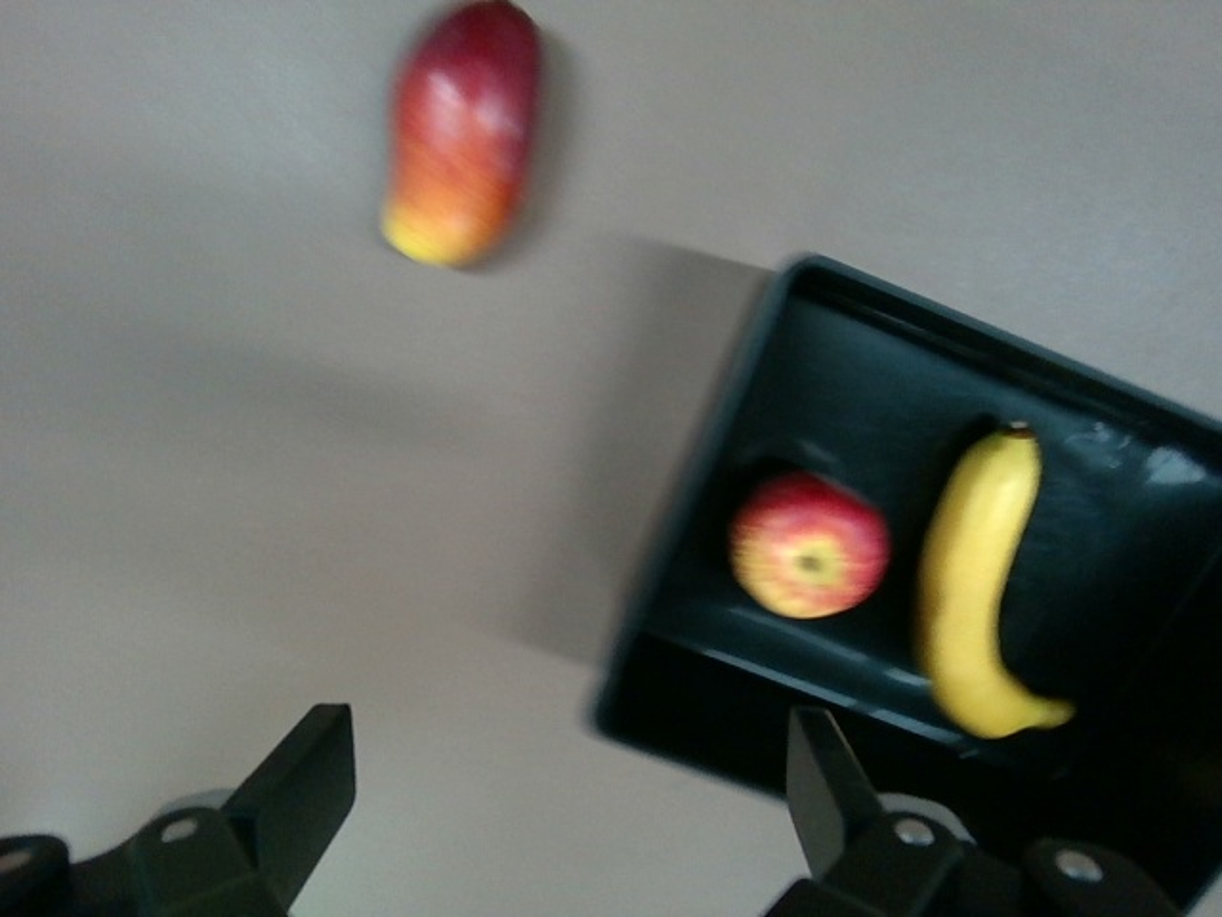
Quick check: the apple near (x=808, y=543) wider than 20 centimeters?
1. No 2. Yes
Answer: 1
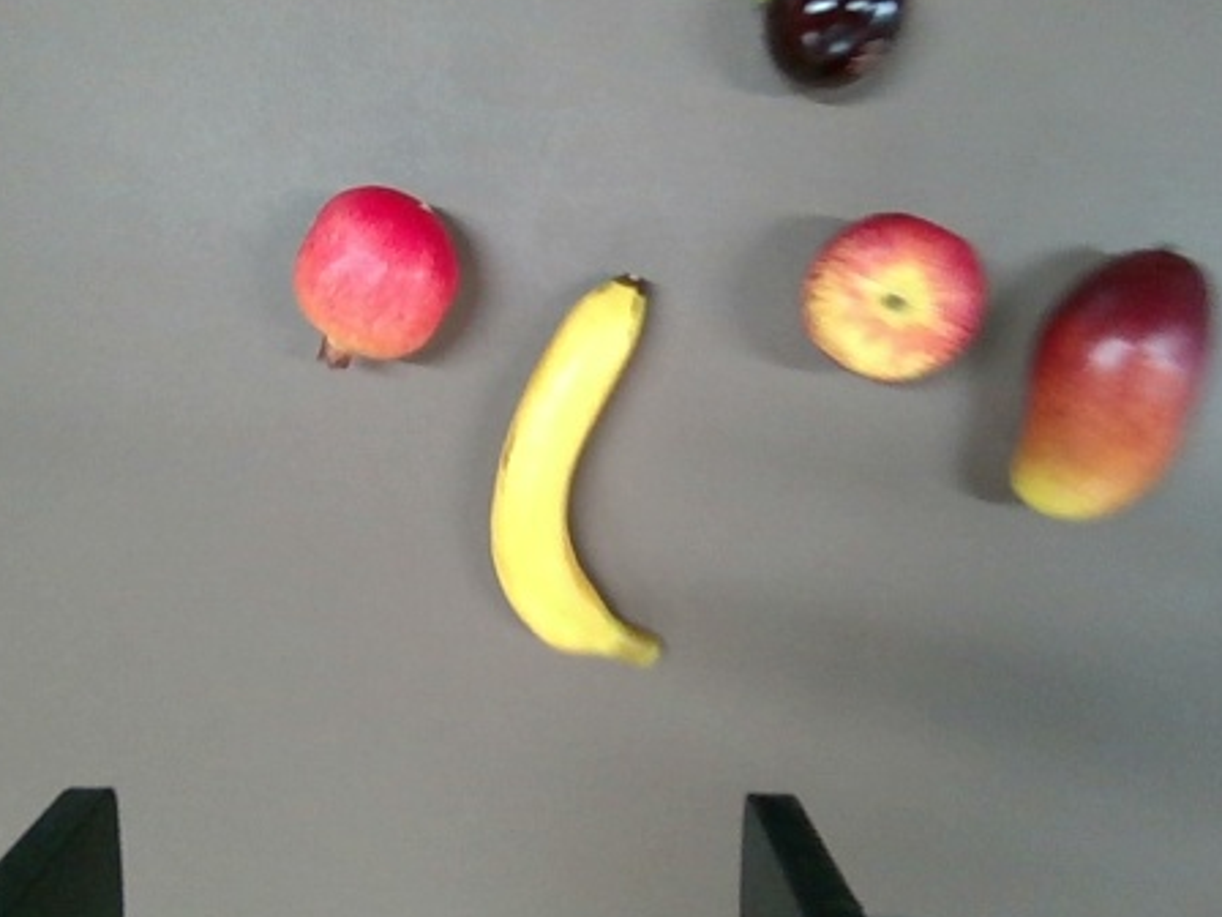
Quick check: the small red apple near (x=898, y=285) wider than 5 centimeters?
1. No 2. Yes
Answer: 2
